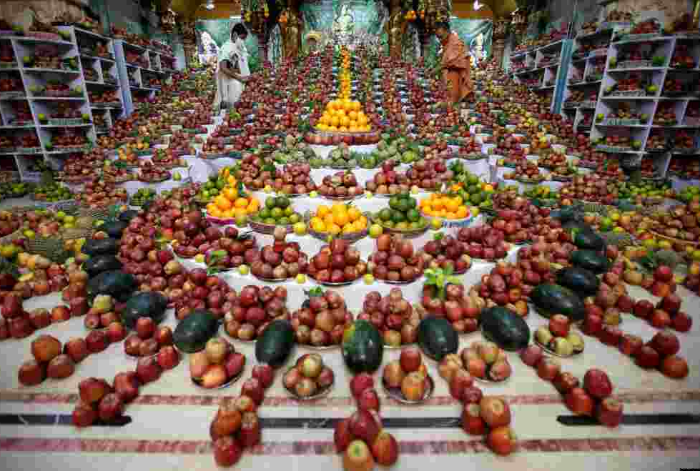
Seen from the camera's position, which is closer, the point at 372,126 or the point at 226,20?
the point at 372,126

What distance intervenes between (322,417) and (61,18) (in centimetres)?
1207

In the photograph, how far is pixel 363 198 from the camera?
12.6 feet

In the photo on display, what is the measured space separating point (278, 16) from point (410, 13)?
6.40 meters

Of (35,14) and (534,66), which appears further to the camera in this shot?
(534,66)

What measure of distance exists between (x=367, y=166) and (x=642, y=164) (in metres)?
7.78

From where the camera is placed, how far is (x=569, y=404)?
6.60 feet

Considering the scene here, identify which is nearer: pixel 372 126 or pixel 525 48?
pixel 372 126

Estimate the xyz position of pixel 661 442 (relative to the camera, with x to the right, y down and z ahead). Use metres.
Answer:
(1.65, 1.10, 1.85)

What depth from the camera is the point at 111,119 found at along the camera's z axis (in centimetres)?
1036

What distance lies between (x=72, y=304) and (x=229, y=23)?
22118 mm

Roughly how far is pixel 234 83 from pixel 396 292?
908 centimetres

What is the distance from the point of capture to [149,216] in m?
3.98

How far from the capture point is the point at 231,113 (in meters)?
7.81

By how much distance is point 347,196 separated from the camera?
3.73 m

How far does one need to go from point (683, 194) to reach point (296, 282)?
585cm

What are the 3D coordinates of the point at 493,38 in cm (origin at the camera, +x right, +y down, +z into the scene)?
(740, -1019, 1772)

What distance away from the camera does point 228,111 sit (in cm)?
873

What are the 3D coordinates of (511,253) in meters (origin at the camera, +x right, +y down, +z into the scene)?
(1.54, 0.17, 3.30)

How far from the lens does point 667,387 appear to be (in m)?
2.19

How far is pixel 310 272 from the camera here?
2.84 metres

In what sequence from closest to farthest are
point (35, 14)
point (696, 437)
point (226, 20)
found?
point (696, 437) < point (35, 14) < point (226, 20)

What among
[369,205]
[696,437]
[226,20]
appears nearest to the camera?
[696,437]
